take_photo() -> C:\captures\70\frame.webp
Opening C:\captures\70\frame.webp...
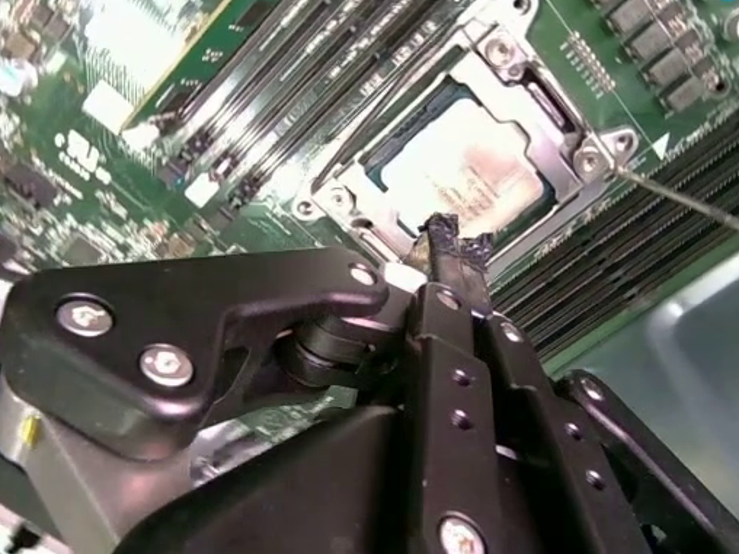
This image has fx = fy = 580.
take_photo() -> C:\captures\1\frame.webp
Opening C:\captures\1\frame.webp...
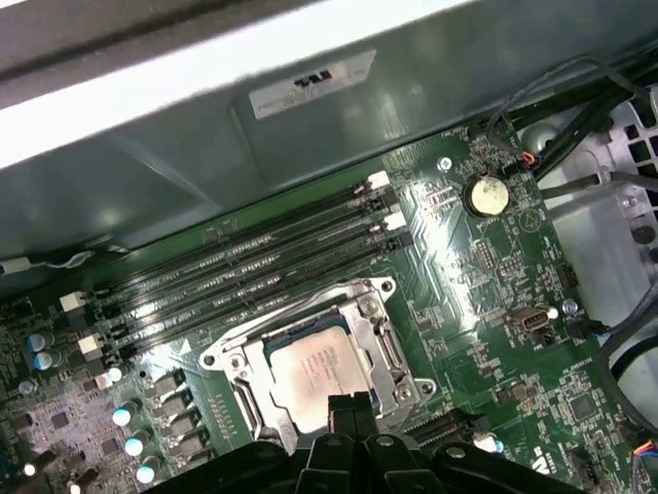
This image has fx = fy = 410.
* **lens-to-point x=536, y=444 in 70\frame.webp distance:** 8.9 cm
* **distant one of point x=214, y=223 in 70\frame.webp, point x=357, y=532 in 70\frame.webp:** point x=214, y=223 in 70\frame.webp
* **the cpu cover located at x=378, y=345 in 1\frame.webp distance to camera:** 19.9 cm
